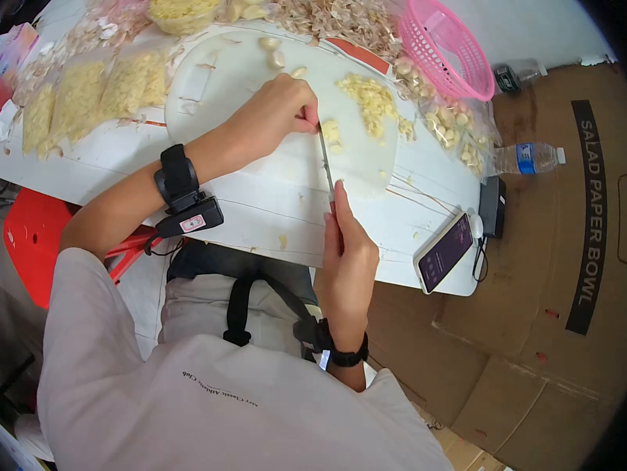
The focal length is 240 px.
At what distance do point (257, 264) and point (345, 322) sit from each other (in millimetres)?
241

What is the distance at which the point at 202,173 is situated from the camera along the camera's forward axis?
19.0cm

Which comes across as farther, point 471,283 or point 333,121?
point 471,283

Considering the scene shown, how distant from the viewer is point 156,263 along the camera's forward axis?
833 millimetres

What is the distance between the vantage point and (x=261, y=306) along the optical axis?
371 millimetres

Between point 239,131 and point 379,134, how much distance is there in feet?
0.70

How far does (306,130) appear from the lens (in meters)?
0.26

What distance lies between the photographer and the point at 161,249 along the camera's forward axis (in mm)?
829

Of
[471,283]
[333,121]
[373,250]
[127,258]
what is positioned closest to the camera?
[373,250]

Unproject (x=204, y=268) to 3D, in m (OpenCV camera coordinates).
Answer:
(-0.185, 0.057, 0.376)

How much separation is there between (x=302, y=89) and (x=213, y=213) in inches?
5.84

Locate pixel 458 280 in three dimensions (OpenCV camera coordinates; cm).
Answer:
(32.3, 9.8, 45.9)

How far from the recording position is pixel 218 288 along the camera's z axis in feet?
1.16

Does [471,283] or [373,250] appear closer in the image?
[373,250]

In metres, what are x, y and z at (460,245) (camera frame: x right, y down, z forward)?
(0.284, 0.018, 0.399)

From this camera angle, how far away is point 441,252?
0.38 meters

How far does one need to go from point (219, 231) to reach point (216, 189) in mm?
48

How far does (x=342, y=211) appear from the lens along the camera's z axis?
9.69 inches

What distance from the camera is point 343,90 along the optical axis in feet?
0.97

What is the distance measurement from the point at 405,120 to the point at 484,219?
275 millimetres

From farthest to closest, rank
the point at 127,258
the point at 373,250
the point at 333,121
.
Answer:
1. the point at 127,258
2. the point at 333,121
3. the point at 373,250

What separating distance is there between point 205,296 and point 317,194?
0.23 m
